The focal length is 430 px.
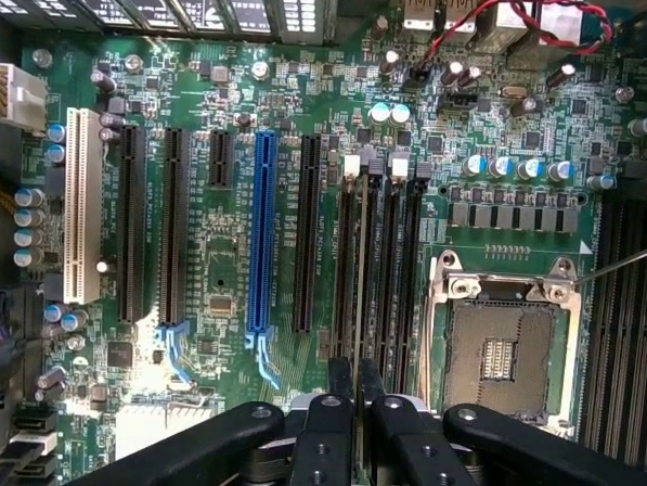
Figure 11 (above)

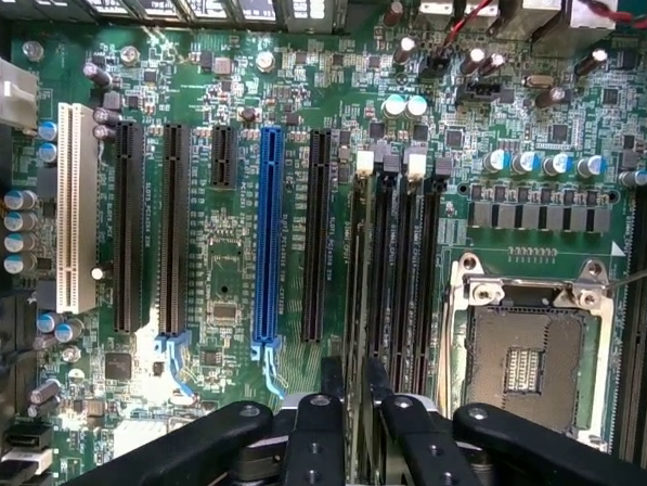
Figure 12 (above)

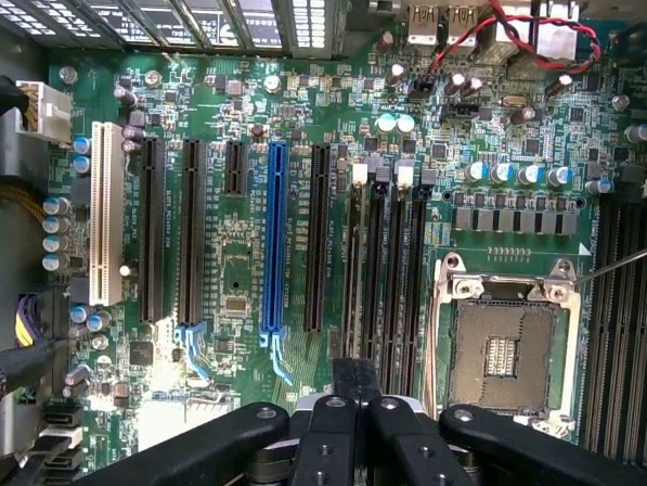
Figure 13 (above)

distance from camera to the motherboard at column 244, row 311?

about 8.3 inches

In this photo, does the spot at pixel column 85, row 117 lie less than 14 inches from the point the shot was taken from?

yep

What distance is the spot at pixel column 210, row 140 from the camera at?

about 8.1 inches

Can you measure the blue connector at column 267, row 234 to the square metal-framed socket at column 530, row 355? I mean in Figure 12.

about 5.0 inches

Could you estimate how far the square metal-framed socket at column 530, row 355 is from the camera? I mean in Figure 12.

about 7.4 inches

